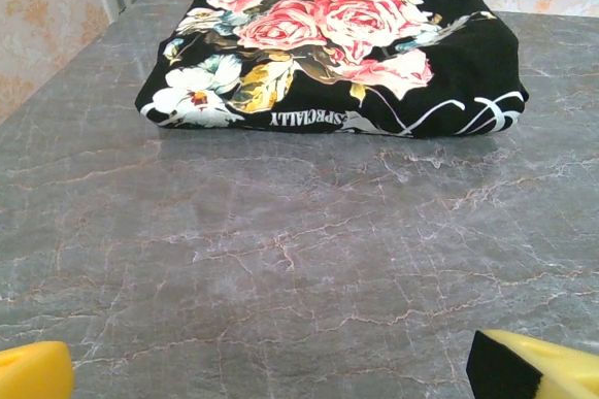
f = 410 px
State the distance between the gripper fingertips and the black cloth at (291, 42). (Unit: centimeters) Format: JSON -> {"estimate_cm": 21.5}
